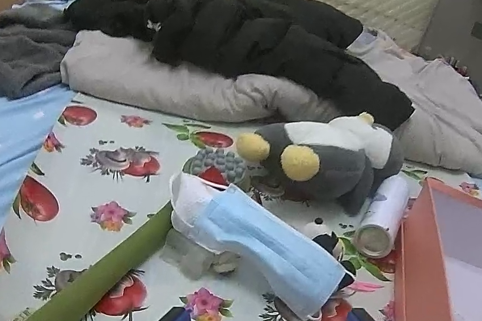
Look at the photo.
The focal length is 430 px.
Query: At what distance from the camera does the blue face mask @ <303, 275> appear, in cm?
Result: 48.1
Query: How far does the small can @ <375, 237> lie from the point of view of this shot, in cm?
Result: 60.6
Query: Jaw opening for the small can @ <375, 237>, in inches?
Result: 2.2
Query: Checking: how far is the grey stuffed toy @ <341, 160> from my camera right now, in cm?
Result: 62.0
